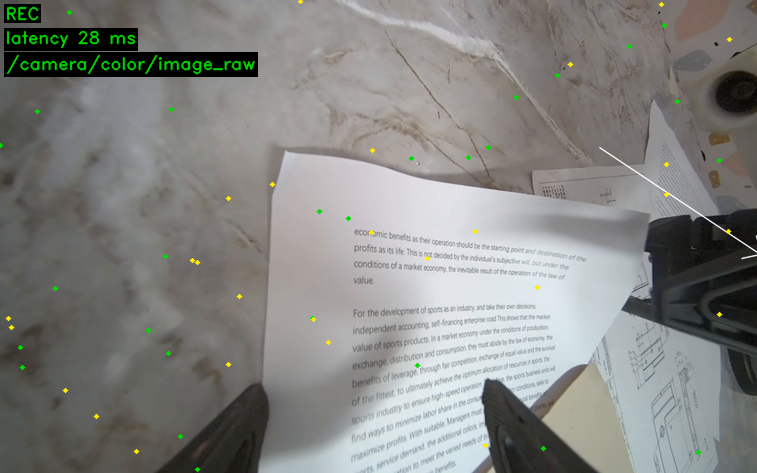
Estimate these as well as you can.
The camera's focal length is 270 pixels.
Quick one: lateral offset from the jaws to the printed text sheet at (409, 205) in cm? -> To line the gripper up with the printed text sheet at (409, 205), it needs to move 2.1 cm to the right.
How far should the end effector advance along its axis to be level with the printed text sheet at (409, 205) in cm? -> The printed text sheet at (409, 205) lies ahead of the gripper tips, along the gripper axis, by 7.1 cm.
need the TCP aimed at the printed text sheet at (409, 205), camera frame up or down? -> In the wrist camera frame, the gripper points at the printed text sheet at (409, 205) by going up.
